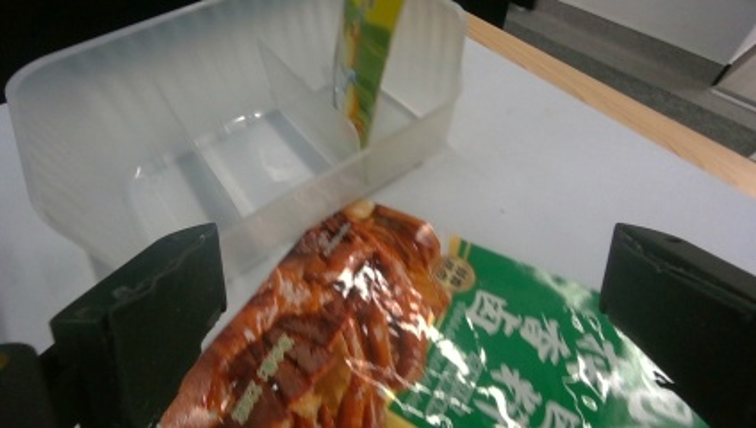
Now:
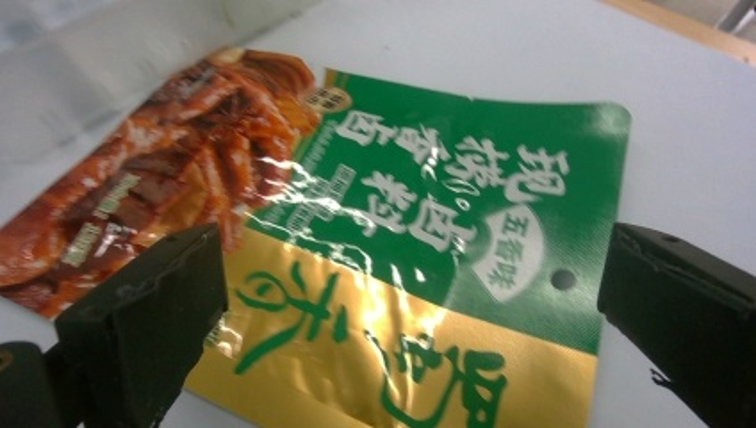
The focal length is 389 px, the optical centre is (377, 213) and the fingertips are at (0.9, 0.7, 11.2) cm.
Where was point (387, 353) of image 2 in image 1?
out of view
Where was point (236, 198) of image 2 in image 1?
[379, 377]
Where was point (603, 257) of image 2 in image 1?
out of view
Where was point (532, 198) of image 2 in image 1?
[656, 421]
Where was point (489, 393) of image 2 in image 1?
out of view
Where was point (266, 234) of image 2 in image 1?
[407, 421]
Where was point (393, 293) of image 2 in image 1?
out of view
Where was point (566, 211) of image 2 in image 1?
out of view
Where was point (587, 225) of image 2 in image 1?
out of view
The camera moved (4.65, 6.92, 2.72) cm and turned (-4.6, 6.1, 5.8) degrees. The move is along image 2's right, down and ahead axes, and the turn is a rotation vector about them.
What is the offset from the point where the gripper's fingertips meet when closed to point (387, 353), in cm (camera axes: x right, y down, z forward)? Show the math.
In image 1: out of view, so can't triangulate
Depth ≈ 13.2 cm
Right of the camera = (x - centre x) · depth / focal length = (387 - 377) · 13.2 / 389 = 0.3 cm
Down from the camera = (y - centre y) · depth / focal length = (353 - 213) · 13.2 / 389 = 4.8 cm
From the fingertips = (right, down, depth) - fingertips = (0.3, 4.8, 13.2) - (0.9, 0.7, 11.2) = (-0.6, 4.1, 2.0) cm
Between the fingers? no
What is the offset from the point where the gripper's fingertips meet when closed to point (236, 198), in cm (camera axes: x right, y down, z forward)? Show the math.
In image 1: (379, 377)
Lens distortion: small
Without the rotation = (379, 377) rotated by (4.6, -6.1, -5.8) degrees = (353, 343)
Shift in y = 343 - 198 = 145 px
Pixels from centre = 343 - 213 = 130 px
Depth = (focal length · move down - pixels from centre · move ahead) / shift = (389 · 6.92 - 130 · 2.72) / 145 = (2691.88 - 353.6) / 145 = 2338.28 / 145 = 16.1 cm
Right of the camera = (x - centre x) · depth / focal length = (236 - 377) · 16.1 / 389 = -5.8 cm
Down from the camera = (y - centre y) · depth / focal length = (198 - 213) · 16.1 / 389 = -0.6 cm
From the fingertips = (right, down, depth) - fingertips = (-5.8, -0.6, 16.1) - (0.9, 0.7, 11.2) = (-6.7, -1.3, 4.9) cm
Between the fingers? no
